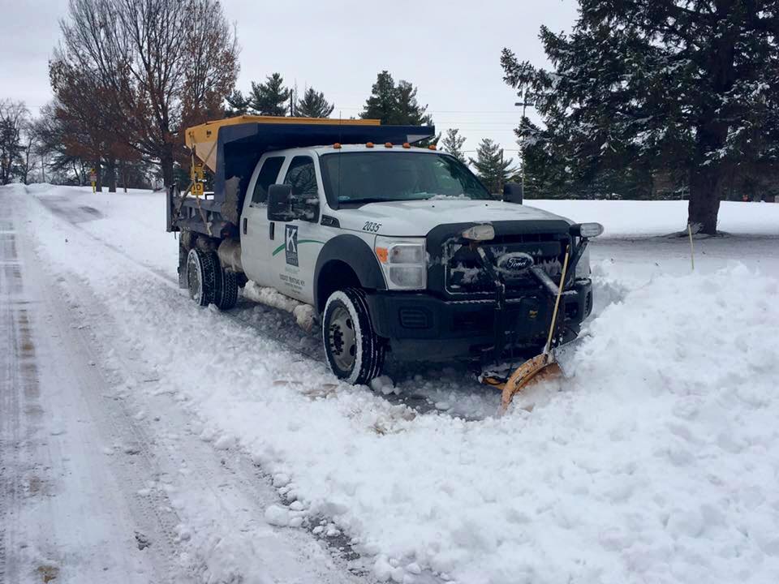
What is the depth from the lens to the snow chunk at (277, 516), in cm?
377.9
